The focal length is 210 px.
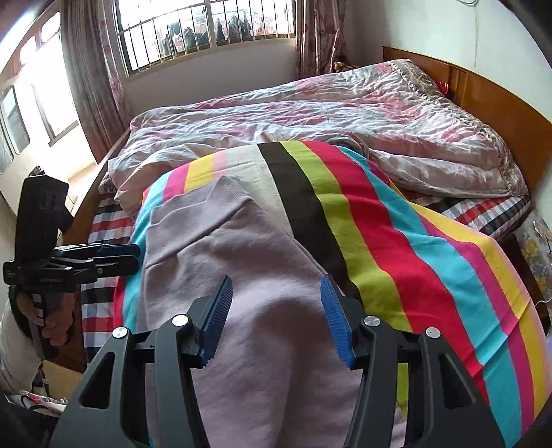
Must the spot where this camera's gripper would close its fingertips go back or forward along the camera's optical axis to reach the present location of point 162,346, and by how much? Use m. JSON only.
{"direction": "back", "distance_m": 0.070}

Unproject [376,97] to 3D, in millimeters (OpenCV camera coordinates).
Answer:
(605, -808, 1020)

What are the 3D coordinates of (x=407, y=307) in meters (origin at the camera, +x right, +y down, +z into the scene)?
(0.135, 0.083, 0.181)

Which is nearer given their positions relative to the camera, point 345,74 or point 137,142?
point 137,142

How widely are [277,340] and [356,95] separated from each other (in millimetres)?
1365

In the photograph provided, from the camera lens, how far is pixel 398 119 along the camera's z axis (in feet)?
2.837

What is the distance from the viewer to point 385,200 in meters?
0.304

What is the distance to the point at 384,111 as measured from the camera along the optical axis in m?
0.936

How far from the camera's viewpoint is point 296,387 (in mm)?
122

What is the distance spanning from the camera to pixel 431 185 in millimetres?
553

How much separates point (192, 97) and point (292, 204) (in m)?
1.826

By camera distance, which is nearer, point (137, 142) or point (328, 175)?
point (328, 175)

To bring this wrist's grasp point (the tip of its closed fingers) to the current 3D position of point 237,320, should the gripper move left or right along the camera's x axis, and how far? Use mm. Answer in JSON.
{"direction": "left", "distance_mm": 32}

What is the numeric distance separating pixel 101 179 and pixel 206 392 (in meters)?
0.897

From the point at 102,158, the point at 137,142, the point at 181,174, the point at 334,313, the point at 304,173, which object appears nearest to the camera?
the point at 334,313

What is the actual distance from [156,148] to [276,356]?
76.8 cm

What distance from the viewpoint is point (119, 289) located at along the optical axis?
23.3 centimetres

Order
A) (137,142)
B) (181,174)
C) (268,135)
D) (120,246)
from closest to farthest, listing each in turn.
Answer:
(120,246) → (181,174) → (268,135) → (137,142)

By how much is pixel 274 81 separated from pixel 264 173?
71.40 inches

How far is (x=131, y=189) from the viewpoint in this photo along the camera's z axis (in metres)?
0.528

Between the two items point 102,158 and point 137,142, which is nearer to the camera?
point 137,142

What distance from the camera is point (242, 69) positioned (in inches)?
57.65

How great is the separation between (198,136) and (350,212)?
59.3cm

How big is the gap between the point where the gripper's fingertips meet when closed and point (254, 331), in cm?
4.7

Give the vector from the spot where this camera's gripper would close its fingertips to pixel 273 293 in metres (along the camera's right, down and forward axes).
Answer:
(-0.005, 0.016, 0.039)

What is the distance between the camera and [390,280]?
201 millimetres

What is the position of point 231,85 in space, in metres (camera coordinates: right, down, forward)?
(-0.408, -1.262, 1.532)
